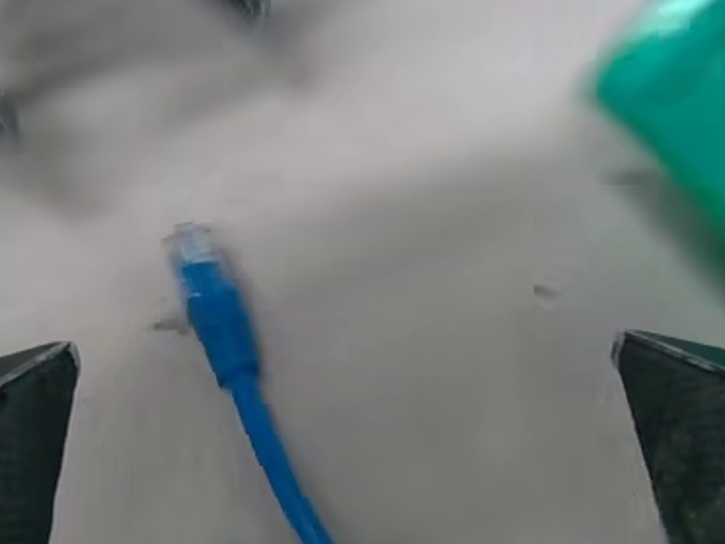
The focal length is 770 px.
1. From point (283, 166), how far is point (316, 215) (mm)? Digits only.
20
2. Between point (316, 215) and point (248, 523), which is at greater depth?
point (316, 215)
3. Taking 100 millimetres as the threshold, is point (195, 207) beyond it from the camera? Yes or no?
Yes
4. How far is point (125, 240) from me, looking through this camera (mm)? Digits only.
177
